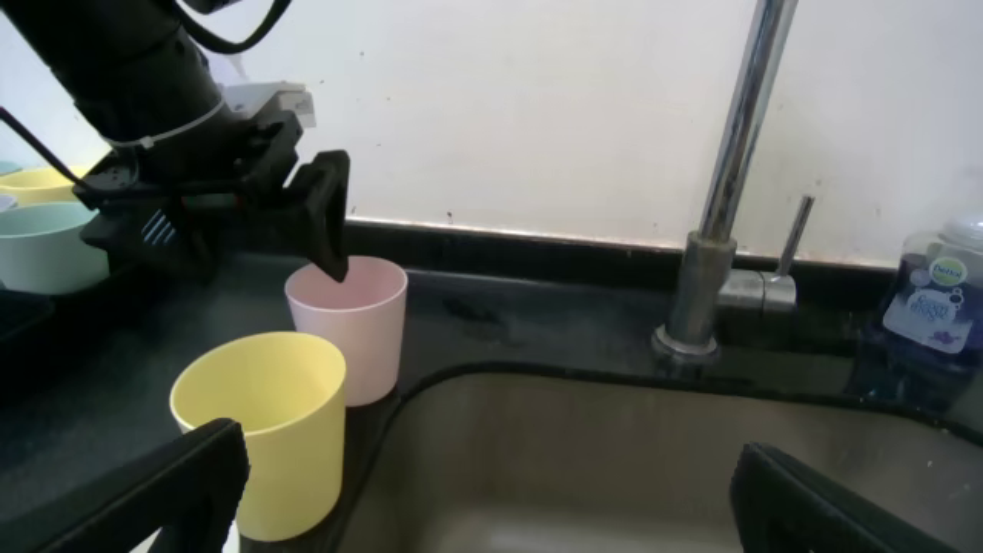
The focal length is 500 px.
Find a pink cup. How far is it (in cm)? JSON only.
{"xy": [349, 312], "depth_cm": 30.2}
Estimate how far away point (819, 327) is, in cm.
46.0
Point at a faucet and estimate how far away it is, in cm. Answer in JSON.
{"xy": [714, 284], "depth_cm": 38.3}
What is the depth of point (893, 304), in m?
0.43
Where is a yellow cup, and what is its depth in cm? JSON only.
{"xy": [268, 378], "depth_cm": 27.9}
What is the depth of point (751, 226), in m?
0.48
